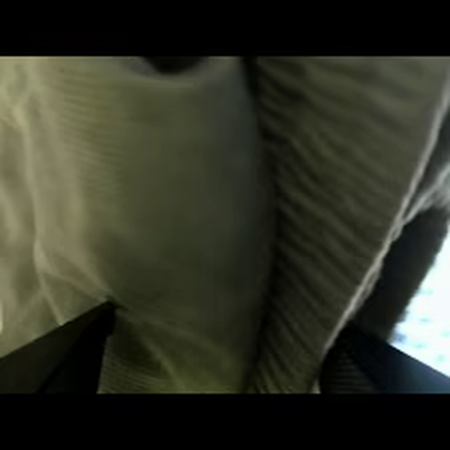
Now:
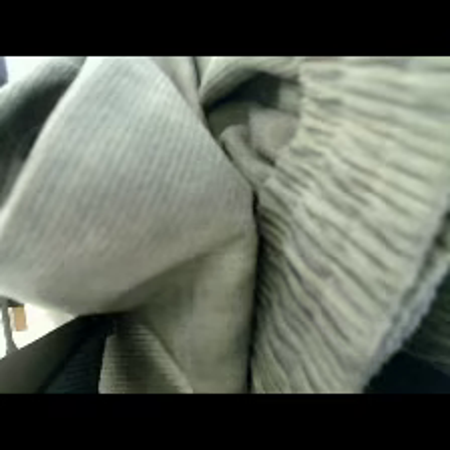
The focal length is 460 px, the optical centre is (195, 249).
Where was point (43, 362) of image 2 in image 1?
on the gripper
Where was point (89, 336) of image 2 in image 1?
on the gripper
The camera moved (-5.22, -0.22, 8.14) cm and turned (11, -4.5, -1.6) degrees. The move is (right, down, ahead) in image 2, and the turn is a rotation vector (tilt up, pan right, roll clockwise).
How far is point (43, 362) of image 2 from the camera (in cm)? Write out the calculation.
Same point in image 1: it moves with the camera, so can't triangulate
Depth by eye: about 12.8 cm
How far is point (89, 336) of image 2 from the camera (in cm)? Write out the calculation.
Same point in image 1: it moves with the camera, so can't triangulate
Depth by eye: about 15.4 cm
